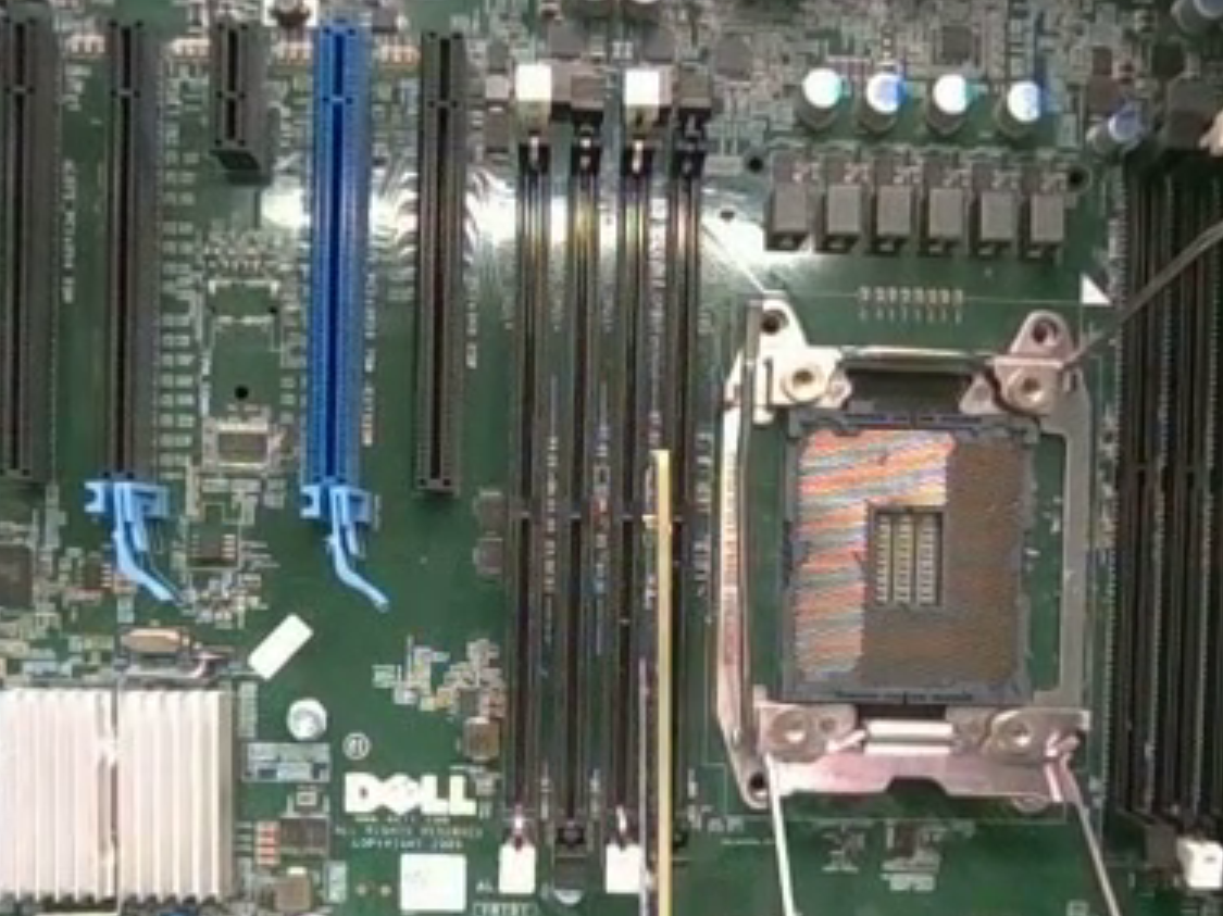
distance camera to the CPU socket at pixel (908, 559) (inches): 10.4
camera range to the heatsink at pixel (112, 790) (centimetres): 25.6
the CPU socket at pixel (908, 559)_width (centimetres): 7.7
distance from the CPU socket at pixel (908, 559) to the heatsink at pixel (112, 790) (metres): 0.168
